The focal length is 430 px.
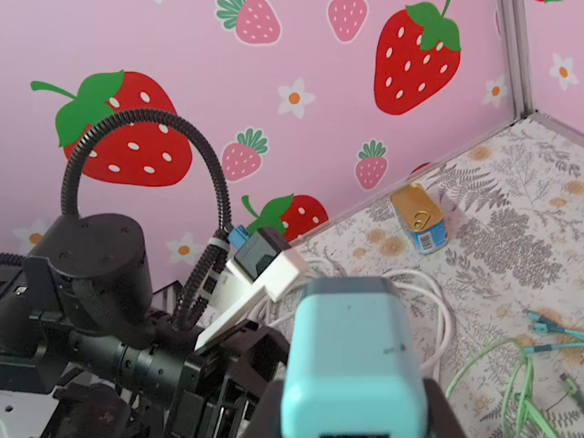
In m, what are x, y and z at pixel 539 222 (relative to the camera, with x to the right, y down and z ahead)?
(0.352, 0.005, 0.574)

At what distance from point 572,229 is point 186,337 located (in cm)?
50.0

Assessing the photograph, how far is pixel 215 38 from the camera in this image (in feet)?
2.061

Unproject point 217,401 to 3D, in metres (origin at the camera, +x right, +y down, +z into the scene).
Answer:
(-0.046, 0.111, 0.317)

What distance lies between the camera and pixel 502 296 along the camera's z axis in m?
0.527

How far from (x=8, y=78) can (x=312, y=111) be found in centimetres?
41.6

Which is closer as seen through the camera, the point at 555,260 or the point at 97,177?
the point at 555,260

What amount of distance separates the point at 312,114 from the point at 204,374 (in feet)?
1.604

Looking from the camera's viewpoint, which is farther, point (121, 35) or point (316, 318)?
point (121, 35)

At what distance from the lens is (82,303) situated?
1.042 feet

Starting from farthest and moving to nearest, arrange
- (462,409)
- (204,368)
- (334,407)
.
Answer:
(462,409) > (204,368) > (334,407)

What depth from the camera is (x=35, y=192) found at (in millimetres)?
698

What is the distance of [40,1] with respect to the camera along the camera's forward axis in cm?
56.9

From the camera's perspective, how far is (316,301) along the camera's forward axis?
4.10 inches

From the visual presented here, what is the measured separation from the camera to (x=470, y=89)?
29.77 inches

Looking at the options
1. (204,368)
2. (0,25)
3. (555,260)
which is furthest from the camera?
(0,25)

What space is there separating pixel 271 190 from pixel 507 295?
0.419 m

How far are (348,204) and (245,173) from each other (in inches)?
8.18

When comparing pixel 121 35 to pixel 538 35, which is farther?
pixel 538 35

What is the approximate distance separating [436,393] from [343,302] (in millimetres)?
27

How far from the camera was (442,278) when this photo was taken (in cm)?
58.5

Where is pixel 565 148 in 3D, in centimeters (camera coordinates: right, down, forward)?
(45.1, -10.7, 64.8)

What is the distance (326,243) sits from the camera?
0.738 metres
